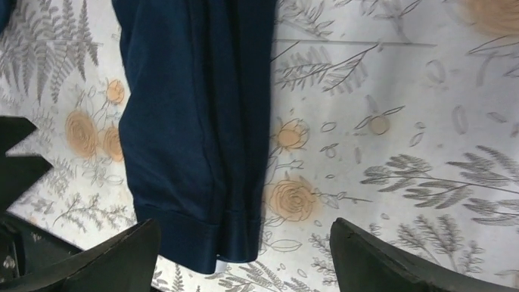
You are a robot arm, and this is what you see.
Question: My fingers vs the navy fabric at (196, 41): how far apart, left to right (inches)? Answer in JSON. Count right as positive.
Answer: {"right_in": -0.9}

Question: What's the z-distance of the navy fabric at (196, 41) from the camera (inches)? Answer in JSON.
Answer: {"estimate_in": 6.3}

